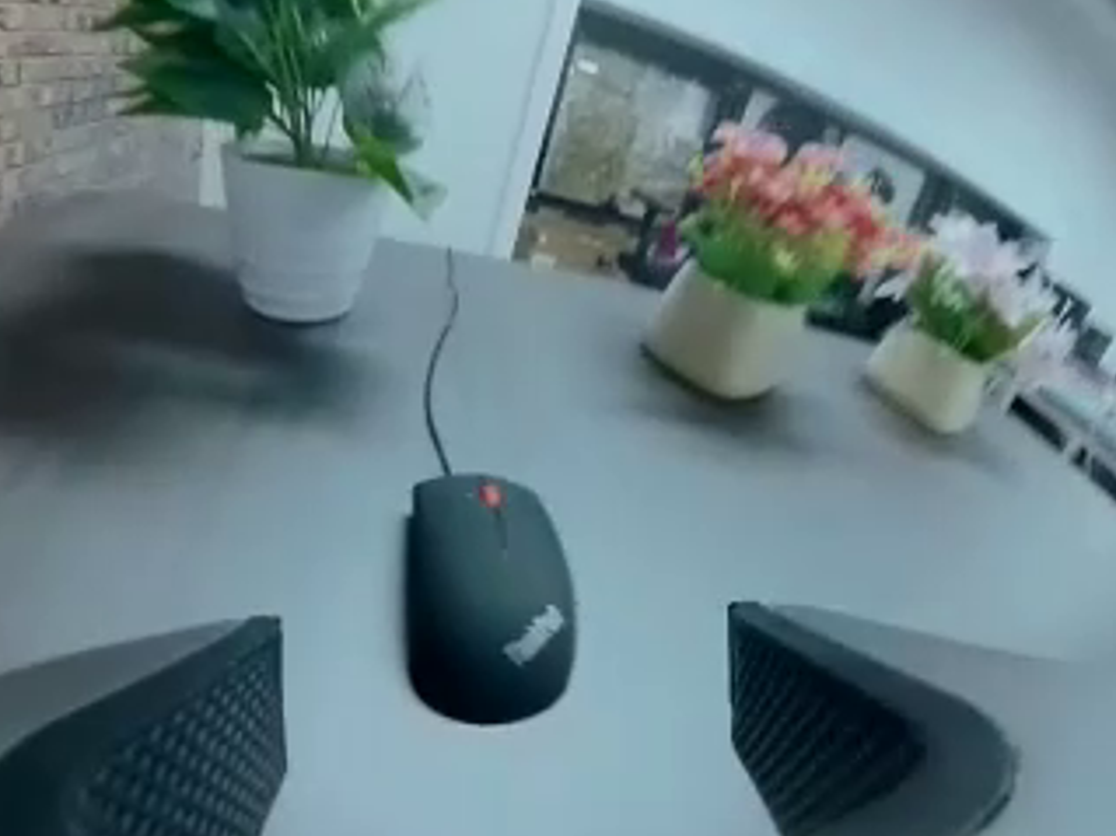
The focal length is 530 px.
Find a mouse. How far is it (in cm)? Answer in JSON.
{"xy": [488, 571], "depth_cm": 18.5}
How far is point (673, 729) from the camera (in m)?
0.169
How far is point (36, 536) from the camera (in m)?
0.159
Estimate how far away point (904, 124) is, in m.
2.192
